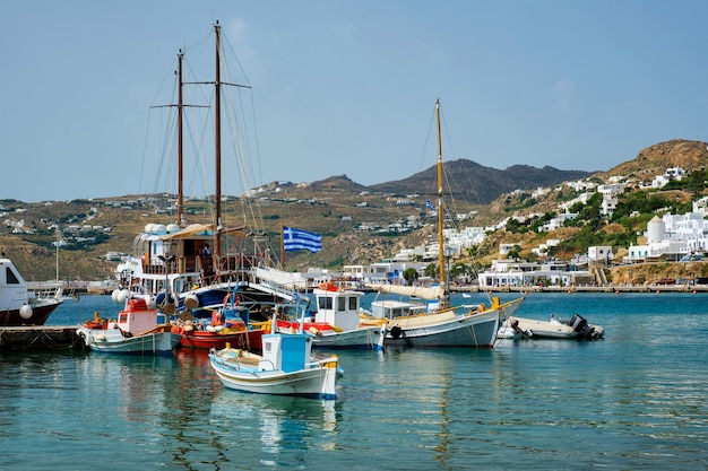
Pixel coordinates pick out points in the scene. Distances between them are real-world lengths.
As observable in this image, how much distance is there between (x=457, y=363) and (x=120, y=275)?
31.9m

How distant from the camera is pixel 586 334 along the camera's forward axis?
173 feet

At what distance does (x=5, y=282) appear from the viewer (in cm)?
4856

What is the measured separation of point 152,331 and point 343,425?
64.5ft

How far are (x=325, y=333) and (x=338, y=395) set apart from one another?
48.9 ft

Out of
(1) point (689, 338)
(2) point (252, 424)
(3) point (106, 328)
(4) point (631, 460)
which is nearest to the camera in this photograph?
(4) point (631, 460)

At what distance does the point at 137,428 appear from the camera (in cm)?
2339

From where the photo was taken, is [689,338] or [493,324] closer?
[493,324]

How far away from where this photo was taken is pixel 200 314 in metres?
49.8

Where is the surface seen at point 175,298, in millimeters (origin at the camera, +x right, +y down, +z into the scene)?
(-10143, 3607, 51125)

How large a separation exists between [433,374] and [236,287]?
17136mm

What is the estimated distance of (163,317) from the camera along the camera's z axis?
51594 millimetres

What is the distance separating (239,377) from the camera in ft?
91.9

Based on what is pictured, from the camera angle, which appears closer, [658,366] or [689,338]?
[658,366]

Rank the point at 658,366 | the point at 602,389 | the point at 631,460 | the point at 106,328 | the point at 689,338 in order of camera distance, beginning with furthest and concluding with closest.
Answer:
the point at 689,338 > the point at 106,328 > the point at 658,366 > the point at 602,389 > the point at 631,460

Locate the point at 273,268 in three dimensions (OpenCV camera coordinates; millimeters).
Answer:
(-4788, 1942, 53156)

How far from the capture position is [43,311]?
5088 centimetres

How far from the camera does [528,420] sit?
23906 mm

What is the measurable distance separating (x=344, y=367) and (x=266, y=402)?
937cm

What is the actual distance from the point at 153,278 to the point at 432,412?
32397mm

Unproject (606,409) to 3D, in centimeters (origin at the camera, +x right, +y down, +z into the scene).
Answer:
(726, 500, 2580)

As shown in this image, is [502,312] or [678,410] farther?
[502,312]

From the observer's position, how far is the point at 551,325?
54.1m
